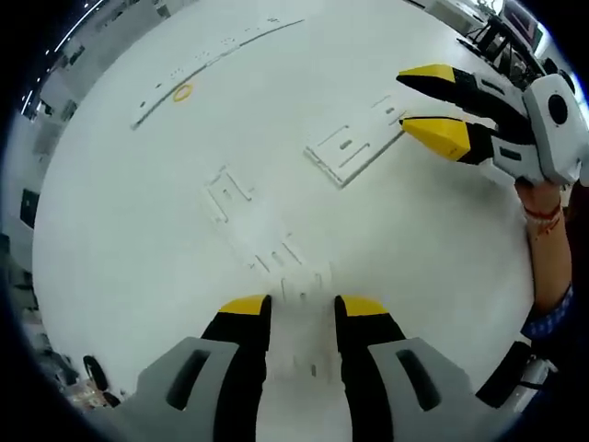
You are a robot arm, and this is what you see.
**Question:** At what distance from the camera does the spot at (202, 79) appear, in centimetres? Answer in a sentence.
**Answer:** The spot at (202, 79) is at a depth of 14.8 cm.

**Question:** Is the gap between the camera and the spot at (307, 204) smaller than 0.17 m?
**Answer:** yes

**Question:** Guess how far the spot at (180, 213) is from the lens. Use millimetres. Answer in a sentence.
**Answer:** The distance between the lens and the spot at (180, 213) is 128 mm.

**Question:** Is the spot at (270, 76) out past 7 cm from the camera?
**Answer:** yes

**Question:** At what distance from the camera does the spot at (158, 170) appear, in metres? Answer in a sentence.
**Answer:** In this image, the depth of the spot at (158, 170) is roughly 0.135 m.

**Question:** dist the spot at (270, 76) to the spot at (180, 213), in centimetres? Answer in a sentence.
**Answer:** The Euclidean distance from the spot at (270, 76) to the spot at (180, 213) measures 13.9 cm.

